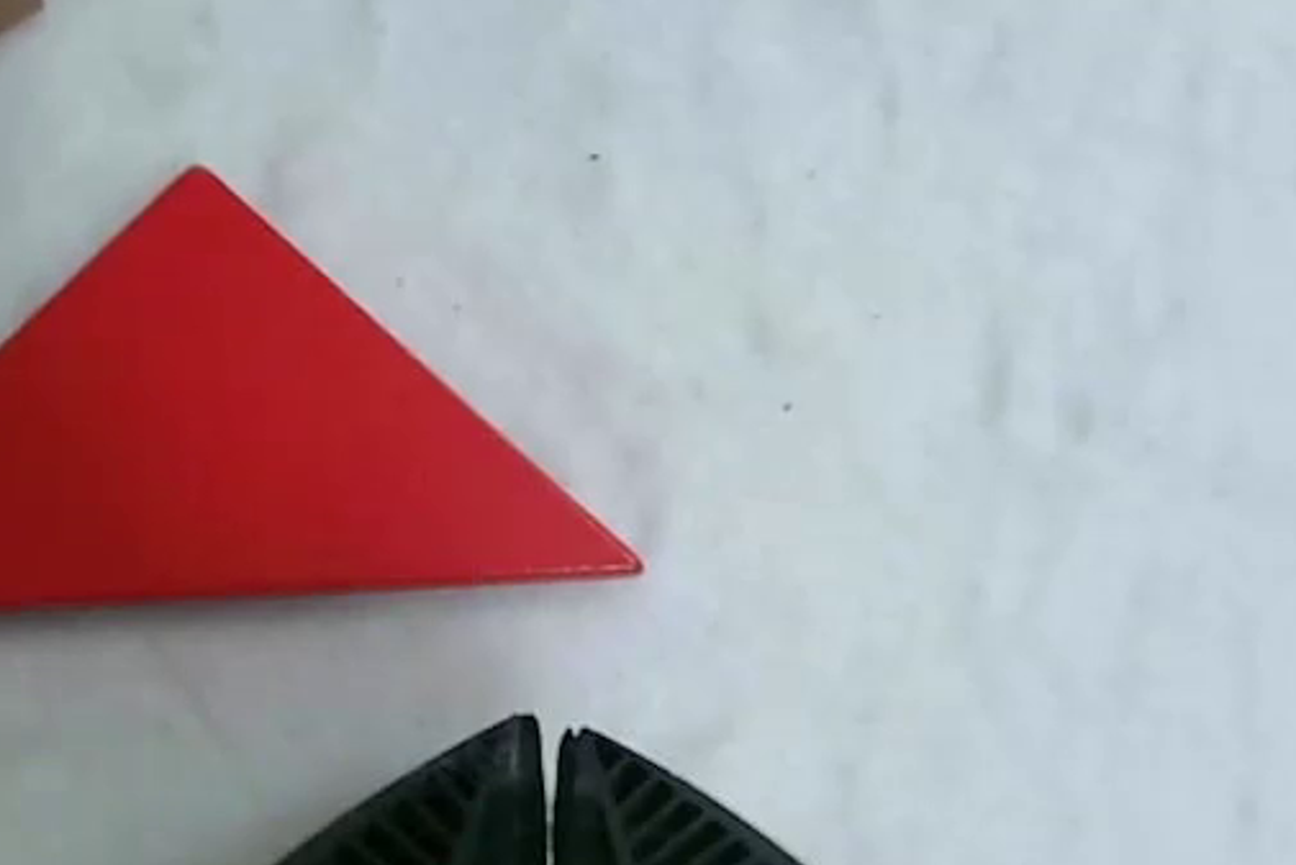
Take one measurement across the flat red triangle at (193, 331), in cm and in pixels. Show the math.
Real size ≈ 4.9 cm
Edges: (185, 173), (208, 599)
Size in the image = sqrt((208 - 185)^2 + (599 - 173)^2) = 427 px
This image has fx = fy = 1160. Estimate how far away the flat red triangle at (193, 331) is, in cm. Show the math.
Distance from the camera = focal length * real size / size in the image = 1160 * 4.9 / 427 = 13.3 cm
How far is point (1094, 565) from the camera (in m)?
0.152
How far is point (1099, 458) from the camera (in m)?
0.153
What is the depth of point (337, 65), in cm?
14.2
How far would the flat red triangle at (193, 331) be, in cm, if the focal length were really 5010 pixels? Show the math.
Distance from the camera = focal length * real size / size in the image = 5010 * 4.9 / 427 = 57.5 cm
